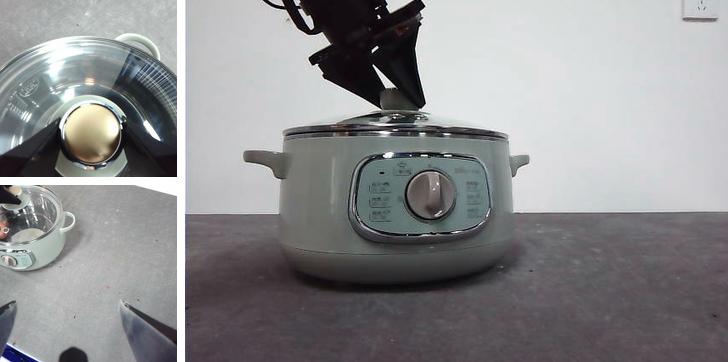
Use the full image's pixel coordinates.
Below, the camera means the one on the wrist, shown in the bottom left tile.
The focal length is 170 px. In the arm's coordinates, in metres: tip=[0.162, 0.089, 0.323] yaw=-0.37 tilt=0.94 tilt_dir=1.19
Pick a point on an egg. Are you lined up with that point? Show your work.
Egg: pixel (0, 226)
Spot straight below the gripper: (67, 355)
Offset right in the image ≈ -0.207 m
Offset up in the image ≈ 0.332 m
Image right, in the arm's axes = (cos(yaw), sin(yaw)) = (cos(-0.37), sin(-0.37)) = (0.932, -0.362)
Image up, in the arm's axes = (-sin(yaw), cos(yaw)) = (0.362, 0.932)
Move = offset right × image right + offset up × image up = -0.207 × (0.932, -0.362) + 0.332 × (0.362, 0.932) = (-0.073, 0.384) m
Goal = tip + move = (0.162, 0.089) + (-0.073, 0.384) = (0.089, 0.473) m
Distance to move = √((-0.073)² + 0.384²) = 0.391 m
Lined up (within 0.02 m)? 0.391 ≥ 0.02, so no
